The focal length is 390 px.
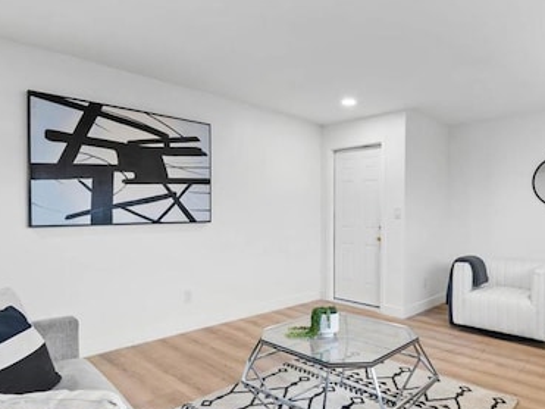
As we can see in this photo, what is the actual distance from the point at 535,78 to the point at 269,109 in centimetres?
261

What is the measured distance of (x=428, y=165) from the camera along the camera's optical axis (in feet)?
14.6

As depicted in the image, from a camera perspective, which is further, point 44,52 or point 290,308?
point 290,308

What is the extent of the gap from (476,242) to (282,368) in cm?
307

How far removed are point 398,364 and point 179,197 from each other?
2.36 m

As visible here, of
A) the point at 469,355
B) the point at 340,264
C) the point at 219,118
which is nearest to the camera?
the point at 469,355

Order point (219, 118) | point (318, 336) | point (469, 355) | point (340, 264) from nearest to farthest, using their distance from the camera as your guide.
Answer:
point (318, 336) → point (469, 355) → point (219, 118) → point (340, 264)

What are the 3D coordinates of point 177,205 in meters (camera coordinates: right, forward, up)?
(-0.84, 3.69, -0.01)

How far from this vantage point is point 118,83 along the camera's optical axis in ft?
11.2

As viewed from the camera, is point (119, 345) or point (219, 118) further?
point (219, 118)

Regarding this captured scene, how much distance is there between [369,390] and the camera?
241 cm

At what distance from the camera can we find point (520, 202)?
416 cm

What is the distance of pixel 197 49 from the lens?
291cm

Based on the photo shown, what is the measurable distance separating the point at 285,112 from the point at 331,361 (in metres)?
3.22

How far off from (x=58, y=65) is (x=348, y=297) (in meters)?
3.73

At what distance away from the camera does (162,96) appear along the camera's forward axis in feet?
12.0

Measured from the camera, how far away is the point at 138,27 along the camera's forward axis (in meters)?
2.63

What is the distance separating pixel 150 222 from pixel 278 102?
69.4 inches

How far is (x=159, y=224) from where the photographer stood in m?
3.61

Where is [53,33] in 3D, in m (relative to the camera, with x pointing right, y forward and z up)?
(-1.41, 2.80, 1.12)

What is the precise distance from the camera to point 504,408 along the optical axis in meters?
2.12

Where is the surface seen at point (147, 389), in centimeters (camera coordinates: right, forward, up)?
(-79, 261, -120)
